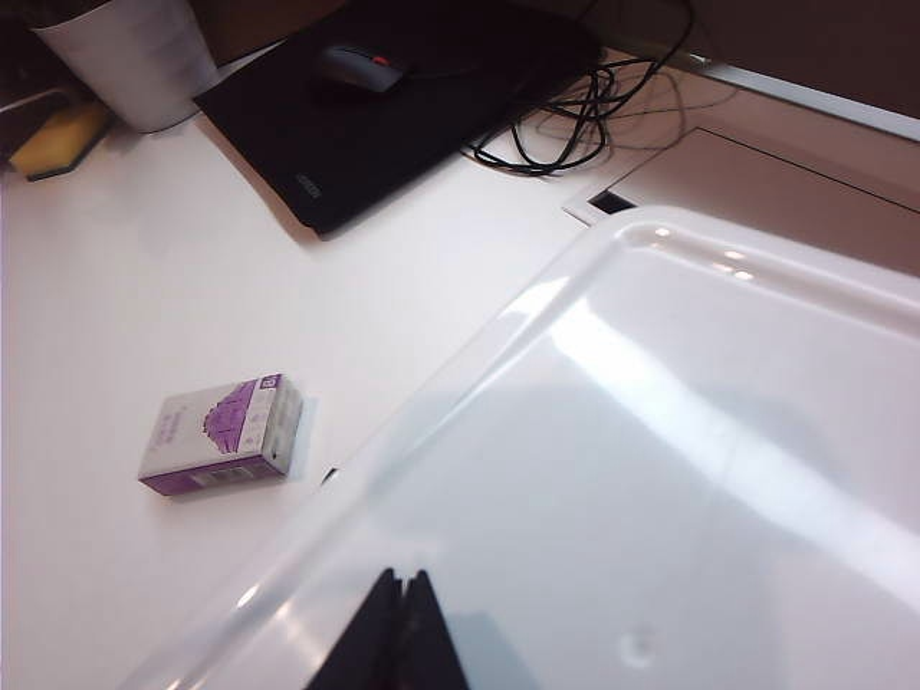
To fit around the white-and-purple box at column 224, row 434, the fingers should spread 5.4 centimetres.
Between the mouse at column 350, row 65 and the white-and-purple box at column 224, row 434, the one closer to the camera is the white-and-purple box.
The real-world distance between the white-and-purple box at column 224, row 434 and the mouse at column 350, row 65 is approximately 36.4 centimetres.
Taking its longest dimension, the white-and-purple box at column 224, row 434 measures about 7.9 centimetres.
